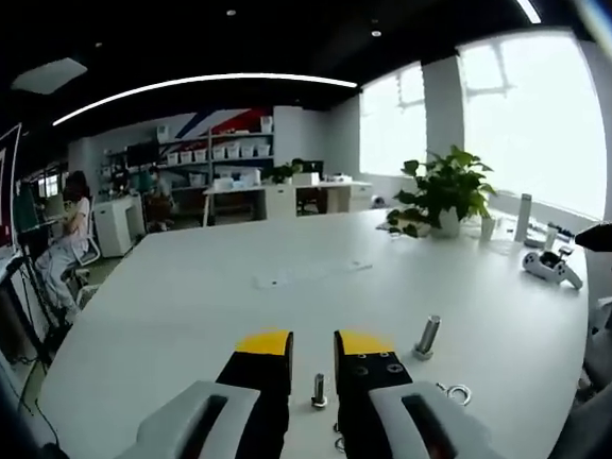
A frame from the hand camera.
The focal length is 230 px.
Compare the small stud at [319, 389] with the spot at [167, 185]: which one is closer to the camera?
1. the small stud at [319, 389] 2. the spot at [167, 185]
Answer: 1
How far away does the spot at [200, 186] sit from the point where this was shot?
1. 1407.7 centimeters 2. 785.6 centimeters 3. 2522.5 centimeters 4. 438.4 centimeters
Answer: 4
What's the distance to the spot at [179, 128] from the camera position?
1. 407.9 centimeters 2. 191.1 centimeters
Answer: 1
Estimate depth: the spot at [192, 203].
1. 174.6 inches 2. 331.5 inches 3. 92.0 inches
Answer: 1
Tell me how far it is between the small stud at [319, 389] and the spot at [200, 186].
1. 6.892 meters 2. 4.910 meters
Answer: 2
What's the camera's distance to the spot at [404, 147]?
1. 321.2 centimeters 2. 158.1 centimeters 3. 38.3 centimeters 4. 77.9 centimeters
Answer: 1
